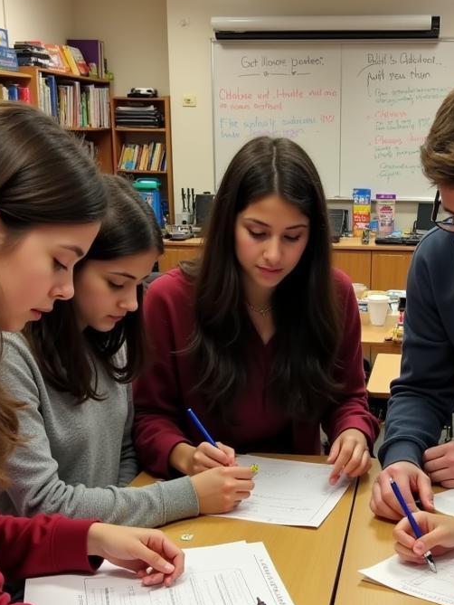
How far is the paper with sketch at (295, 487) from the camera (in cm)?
155.4
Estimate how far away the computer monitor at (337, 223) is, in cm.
582.0
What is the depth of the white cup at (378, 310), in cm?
325.2
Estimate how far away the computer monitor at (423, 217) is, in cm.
577.9
